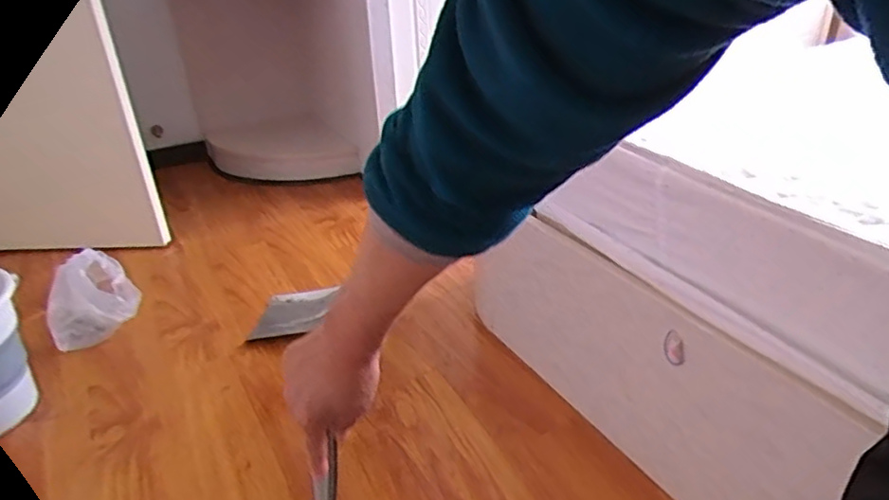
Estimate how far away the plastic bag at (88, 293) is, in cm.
127.1
